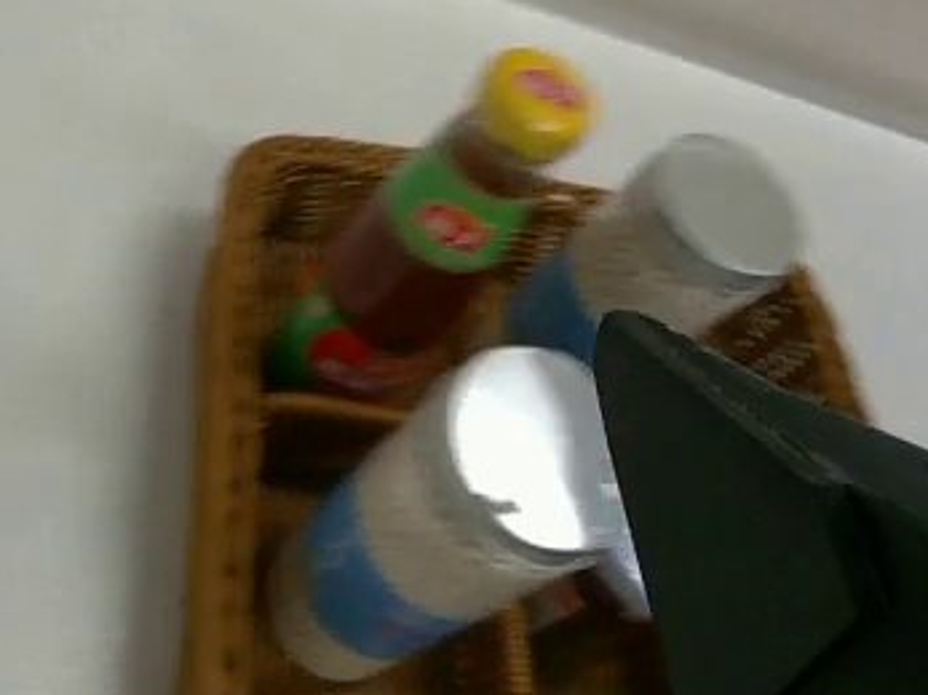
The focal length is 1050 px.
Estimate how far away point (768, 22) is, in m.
0.682
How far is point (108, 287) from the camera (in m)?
0.430
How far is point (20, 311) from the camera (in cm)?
41.1
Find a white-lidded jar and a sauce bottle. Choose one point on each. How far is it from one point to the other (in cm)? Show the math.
White-lidded jar: pixel (485, 498), depth: about 25.2 cm
Sauce bottle: pixel (407, 260), depth: about 32.3 cm
Difference across the image: about 5.6 cm
Depth difference = 32.3 - 25.2 = 7.1 cm
Total distance = sqrt(difference across the image^2 + depth difference^2) = sqrt(5.6^2 + 7.1^2) = 9.0 cm
